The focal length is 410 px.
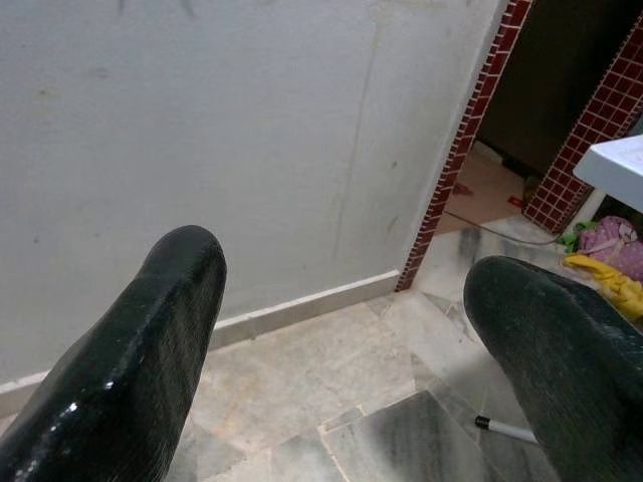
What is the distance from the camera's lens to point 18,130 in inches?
22.14

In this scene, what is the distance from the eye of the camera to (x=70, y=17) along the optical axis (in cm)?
51.9

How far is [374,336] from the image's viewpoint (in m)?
1.168

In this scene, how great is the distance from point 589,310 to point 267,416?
96.8 cm

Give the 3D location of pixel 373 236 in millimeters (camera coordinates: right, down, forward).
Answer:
(139, -1, 1117)

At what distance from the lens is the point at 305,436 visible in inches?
36.14

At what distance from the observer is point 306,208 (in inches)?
36.51

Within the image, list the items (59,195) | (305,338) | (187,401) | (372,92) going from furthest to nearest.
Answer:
1. (305,338)
2. (372,92)
3. (59,195)
4. (187,401)

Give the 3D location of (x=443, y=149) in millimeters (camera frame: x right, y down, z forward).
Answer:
(310, -223, 1042)

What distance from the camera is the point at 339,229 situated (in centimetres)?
102.7

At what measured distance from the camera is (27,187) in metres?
0.610

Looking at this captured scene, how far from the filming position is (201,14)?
1.931 feet

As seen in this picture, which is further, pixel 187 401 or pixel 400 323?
pixel 400 323

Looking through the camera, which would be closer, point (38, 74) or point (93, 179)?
point (38, 74)

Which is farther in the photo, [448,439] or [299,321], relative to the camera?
[299,321]

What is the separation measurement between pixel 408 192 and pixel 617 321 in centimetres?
103.6

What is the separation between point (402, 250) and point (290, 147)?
0.564 m

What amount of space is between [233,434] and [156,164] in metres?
0.600

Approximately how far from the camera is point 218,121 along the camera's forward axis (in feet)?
2.293

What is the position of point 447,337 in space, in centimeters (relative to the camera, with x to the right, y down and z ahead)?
(37.4, 30.2, 121.4)

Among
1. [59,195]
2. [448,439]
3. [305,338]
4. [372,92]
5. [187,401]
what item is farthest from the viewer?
[305,338]

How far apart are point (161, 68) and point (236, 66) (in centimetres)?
11.7

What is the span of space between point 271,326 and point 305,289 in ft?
0.447
